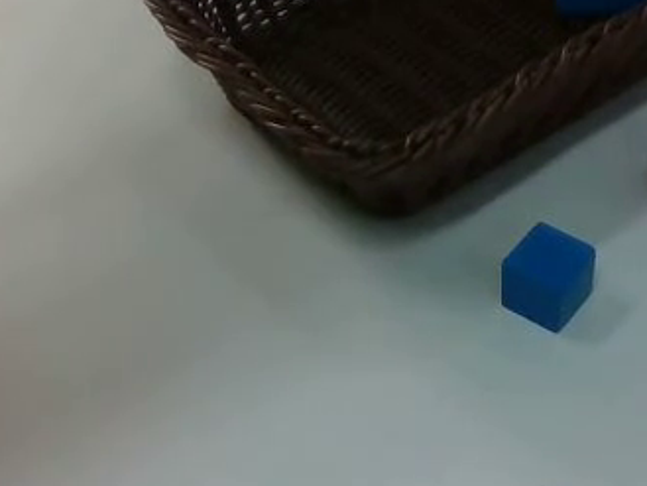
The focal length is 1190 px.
Relative to the camera, the spot at x=411, y=483 sits at a depth of 17.7 inches.
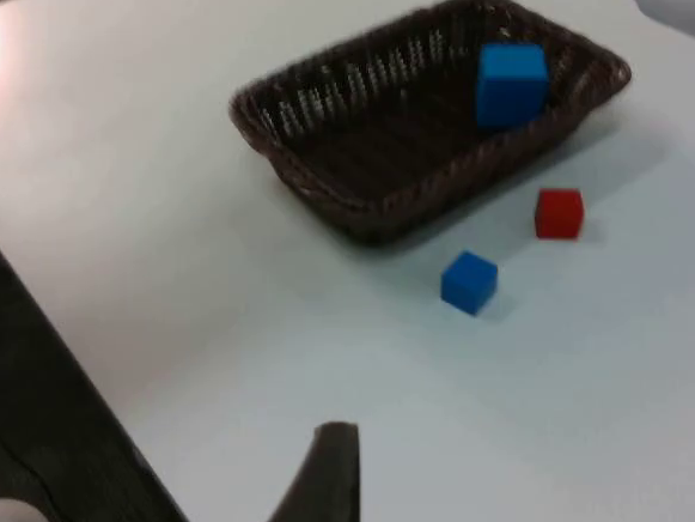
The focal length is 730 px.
Relative to the camera, the spot at x=113, y=205 sits at a depth of 23.5 inches.
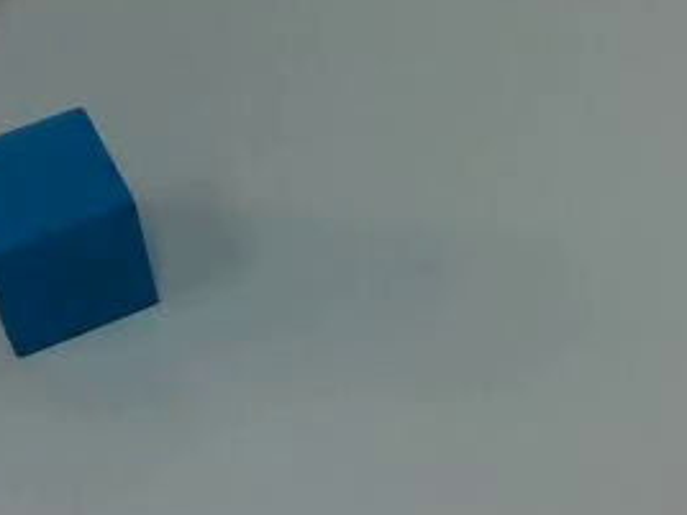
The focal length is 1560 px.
Relative to the camera, the spot at x=452, y=80 sits at a depth of 22.5 inches.
